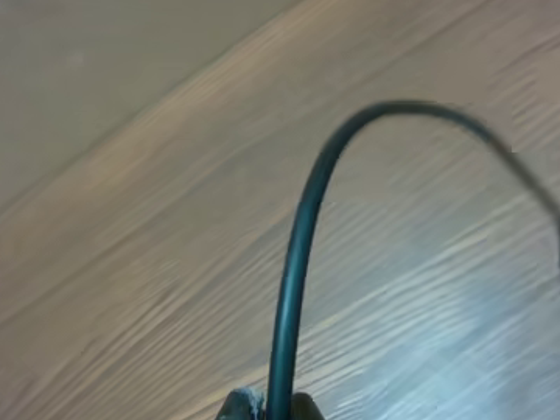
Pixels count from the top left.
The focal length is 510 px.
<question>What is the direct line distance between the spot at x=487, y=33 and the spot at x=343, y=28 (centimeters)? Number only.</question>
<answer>15.9</answer>
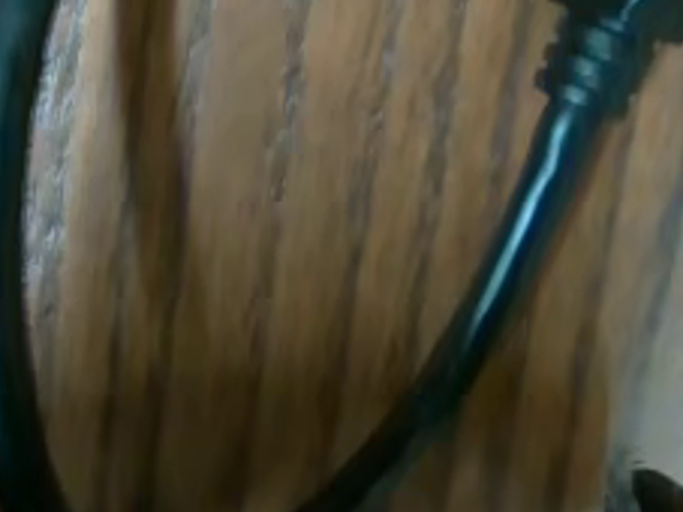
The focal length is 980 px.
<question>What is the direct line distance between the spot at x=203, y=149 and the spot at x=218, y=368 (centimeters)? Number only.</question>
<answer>2.2</answer>
